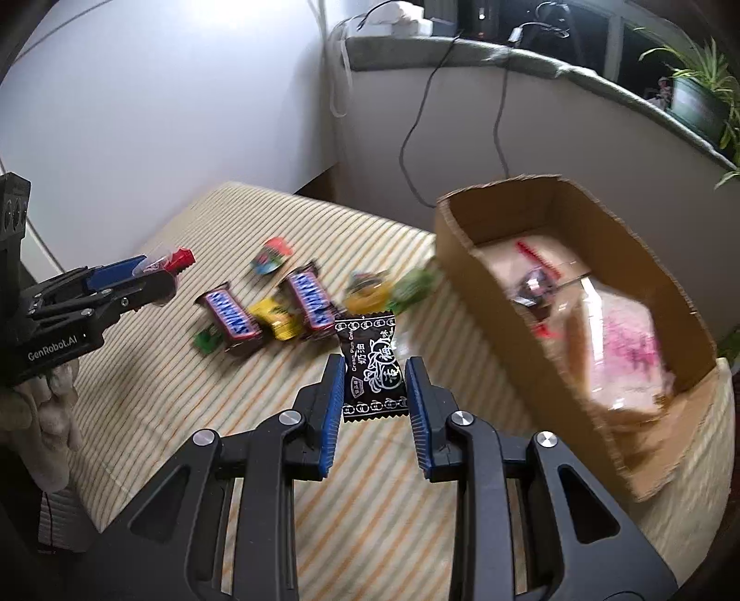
1. Let's figure out how wide the green snack packet at (415,286) is. Report lengths in inches. No need to be exact. Leave out the unit.
1
2. Let me check the distance from the small black packet at (373,380) to the green snack packet at (415,286). Report lengths in inches. No need to be exact. Leave out the unit.
5
3. In three-dimensional space, how far apart are the cardboard box at (476,217) and the chocolate bar at (240,328), in inches? No need to be exact. Leave out the unit.
8
4. Which of these is closer to the viewer: the cardboard box or the chocolate bar at (240,328)?
chocolate bar
